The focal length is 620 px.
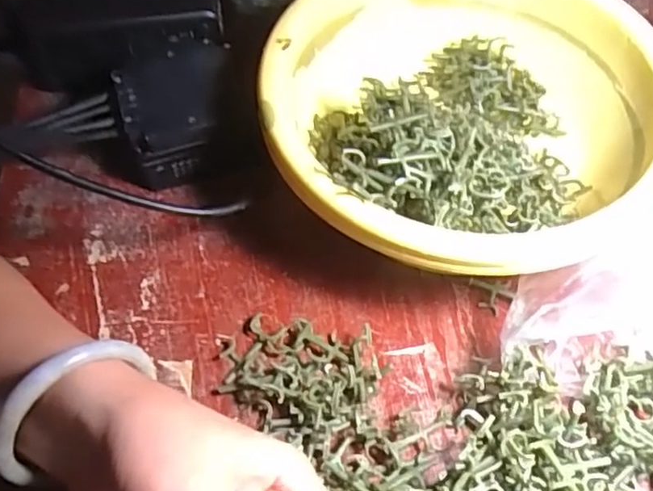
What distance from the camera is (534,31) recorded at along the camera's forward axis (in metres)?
0.405

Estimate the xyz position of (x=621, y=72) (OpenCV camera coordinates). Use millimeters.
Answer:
(181, -106, 370)

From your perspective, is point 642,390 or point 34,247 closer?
point 642,390

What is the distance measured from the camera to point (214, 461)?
23.3 centimetres

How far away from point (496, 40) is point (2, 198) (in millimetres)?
339

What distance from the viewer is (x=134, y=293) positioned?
14.55 inches

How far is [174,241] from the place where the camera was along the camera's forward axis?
0.389 meters

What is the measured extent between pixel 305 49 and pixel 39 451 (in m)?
0.257

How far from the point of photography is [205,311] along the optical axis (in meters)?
0.361

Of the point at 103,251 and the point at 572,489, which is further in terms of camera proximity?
the point at 103,251

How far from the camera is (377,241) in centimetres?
29.4

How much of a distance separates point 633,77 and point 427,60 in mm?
136

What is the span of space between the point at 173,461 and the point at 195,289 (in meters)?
0.156

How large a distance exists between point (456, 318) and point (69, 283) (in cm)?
22.9

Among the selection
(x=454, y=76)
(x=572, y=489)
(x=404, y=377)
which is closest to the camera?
(x=572, y=489)

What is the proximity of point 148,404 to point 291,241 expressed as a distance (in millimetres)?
167

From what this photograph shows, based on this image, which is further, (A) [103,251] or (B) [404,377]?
(A) [103,251]

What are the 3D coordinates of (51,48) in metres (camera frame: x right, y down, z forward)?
(-0.187, -0.134, 0.435)

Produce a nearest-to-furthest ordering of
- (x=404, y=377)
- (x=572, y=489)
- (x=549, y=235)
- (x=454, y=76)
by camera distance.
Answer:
(x=572, y=489), (x=549, y=235), (x=404, y=377), (x=454, y=76)

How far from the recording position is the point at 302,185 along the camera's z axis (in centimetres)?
30.3

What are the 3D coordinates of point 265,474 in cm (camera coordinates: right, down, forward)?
(-2.3, 8.8, 24.1)

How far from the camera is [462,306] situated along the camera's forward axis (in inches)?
14.06

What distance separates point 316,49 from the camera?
39.2cm
